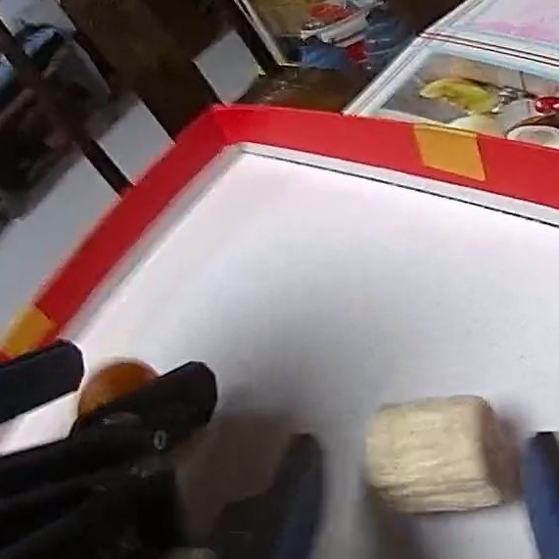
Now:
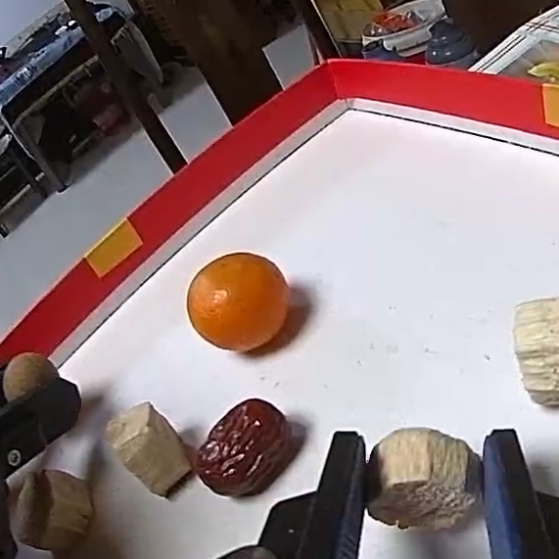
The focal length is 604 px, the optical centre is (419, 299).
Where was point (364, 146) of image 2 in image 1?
[255, 198]
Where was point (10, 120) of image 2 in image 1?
out of view
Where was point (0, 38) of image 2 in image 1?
out of view
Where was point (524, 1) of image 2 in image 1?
out of view
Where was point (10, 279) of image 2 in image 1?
out of view
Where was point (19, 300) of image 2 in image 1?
out of view
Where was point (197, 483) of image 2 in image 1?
out of view
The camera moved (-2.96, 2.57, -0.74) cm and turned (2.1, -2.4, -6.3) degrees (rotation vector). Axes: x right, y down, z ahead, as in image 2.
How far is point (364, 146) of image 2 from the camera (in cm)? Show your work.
Match in image 1: (255, 198)
Lens distortion: too large to triangulate
Depth ≈ 25.2 cm
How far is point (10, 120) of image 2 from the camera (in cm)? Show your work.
Match in image 1: out of view, so can't triangulate
Depth ≈ 273.8 cm
